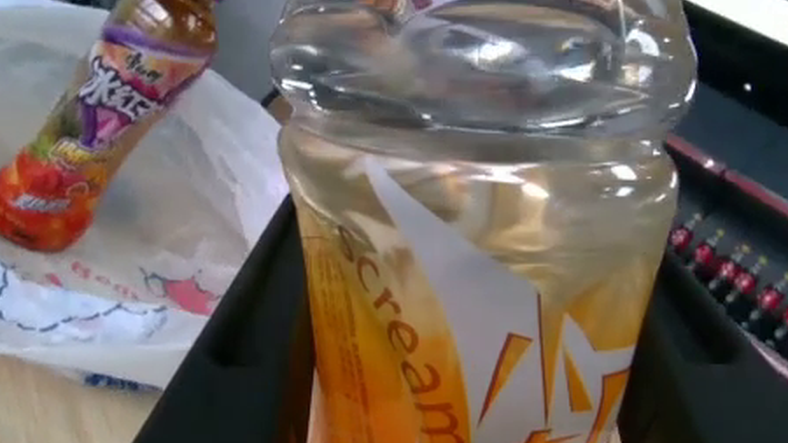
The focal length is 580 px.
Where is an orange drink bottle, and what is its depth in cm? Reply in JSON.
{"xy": [517, 119], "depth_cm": 7.6}
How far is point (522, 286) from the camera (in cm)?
7.5
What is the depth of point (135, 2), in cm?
36.1
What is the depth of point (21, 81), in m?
0.417
